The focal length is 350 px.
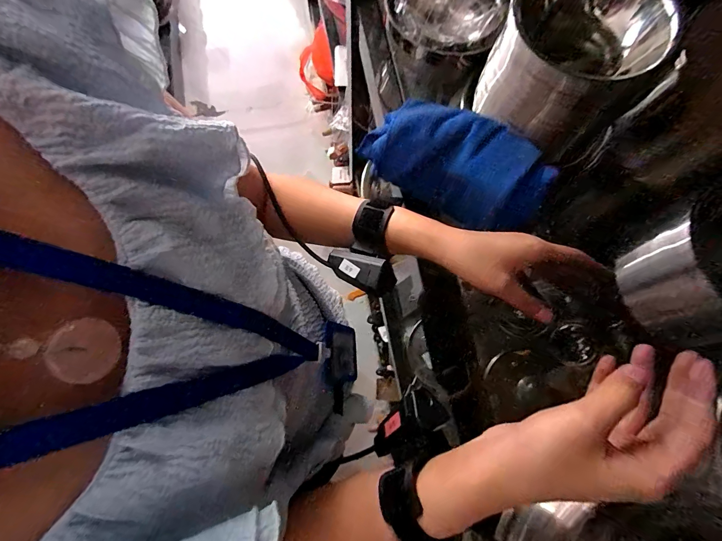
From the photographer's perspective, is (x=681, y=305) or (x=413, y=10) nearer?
(x=681, y=305)

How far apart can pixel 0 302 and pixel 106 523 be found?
102mm

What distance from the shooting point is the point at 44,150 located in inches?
6.33

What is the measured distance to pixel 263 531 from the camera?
172 mm

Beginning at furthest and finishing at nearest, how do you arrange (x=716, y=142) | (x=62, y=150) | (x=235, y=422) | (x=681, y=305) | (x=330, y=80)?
(x=330, y=80), (x=716, y=142), (x=681, y=305), (x=235, y=422), (x=62, y=150)

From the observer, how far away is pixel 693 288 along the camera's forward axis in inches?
12.80

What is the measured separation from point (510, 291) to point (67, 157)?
0.306 m

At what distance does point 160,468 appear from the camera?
0.165m

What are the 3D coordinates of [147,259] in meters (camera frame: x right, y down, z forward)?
(-0.112, -0.006, 0.185)

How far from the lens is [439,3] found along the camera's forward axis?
1.421ft

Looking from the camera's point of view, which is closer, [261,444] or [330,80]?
[261,444]

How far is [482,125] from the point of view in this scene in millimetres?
330

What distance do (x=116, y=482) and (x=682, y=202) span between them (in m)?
0.596

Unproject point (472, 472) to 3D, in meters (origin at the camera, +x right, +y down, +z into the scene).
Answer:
(0.069, 0.124, 0.217)

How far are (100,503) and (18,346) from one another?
7.4 centimetres

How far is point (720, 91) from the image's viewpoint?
0.361 m

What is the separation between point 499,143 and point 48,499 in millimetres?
392

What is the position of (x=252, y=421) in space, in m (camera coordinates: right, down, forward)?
(-0.066, 0.092, 0.213)

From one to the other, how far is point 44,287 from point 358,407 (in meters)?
0.420

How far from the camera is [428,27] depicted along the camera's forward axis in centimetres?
40.3

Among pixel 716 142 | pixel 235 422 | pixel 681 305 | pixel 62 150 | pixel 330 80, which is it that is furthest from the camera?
pixel 330 80

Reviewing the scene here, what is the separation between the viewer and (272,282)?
251 millimetres

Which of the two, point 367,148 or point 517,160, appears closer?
point 517,160
